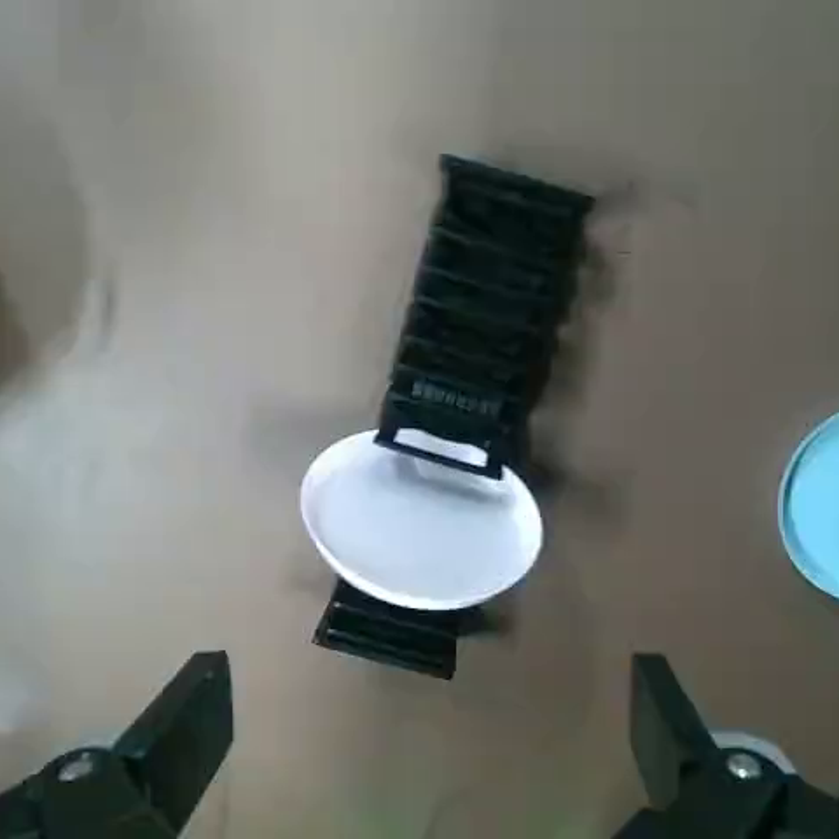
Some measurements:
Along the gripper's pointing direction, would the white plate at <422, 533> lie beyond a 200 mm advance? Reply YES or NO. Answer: YES
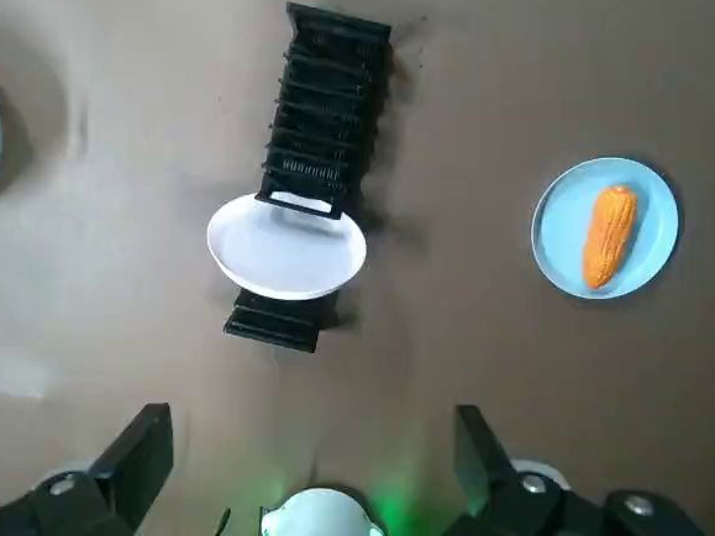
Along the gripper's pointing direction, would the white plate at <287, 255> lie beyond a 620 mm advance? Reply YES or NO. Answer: NO
